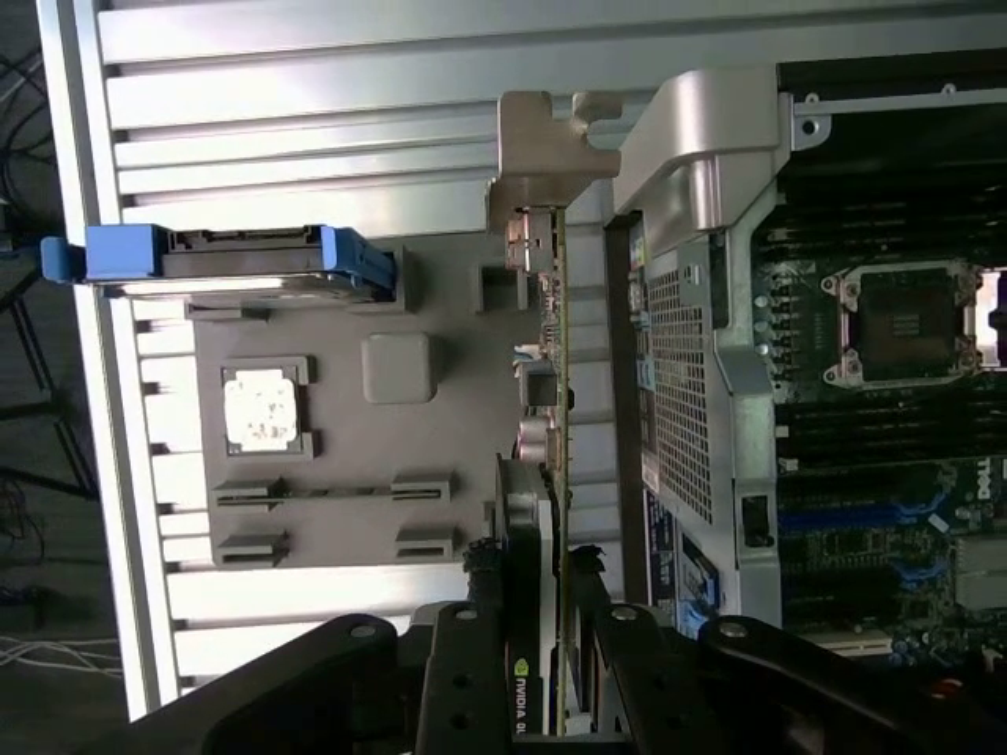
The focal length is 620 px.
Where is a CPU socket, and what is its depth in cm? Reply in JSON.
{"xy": [907, 315], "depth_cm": 37.4}
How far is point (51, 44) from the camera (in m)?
0.387
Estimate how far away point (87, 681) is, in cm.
128.4
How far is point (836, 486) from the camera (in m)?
0.383
